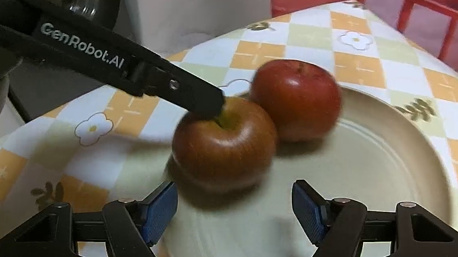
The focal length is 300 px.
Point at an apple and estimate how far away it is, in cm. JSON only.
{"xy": [299, 94], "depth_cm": 19.4}
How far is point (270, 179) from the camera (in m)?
0.211
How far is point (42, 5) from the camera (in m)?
0.078
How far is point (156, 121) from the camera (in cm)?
26.7
